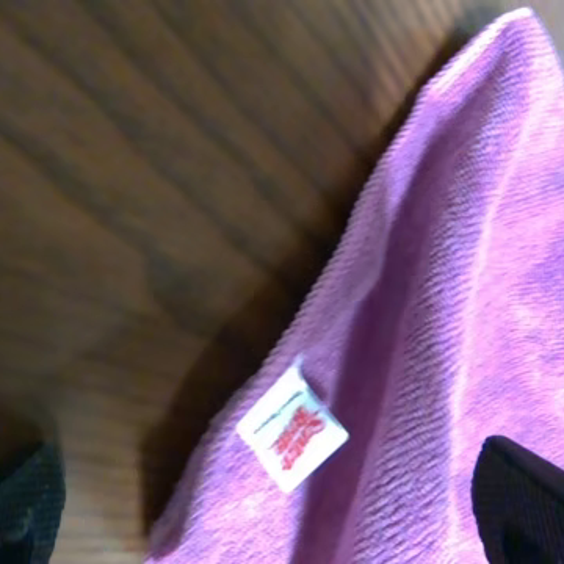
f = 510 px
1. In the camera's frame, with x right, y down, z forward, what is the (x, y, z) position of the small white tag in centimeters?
(0.8, 3.8, 13.2)
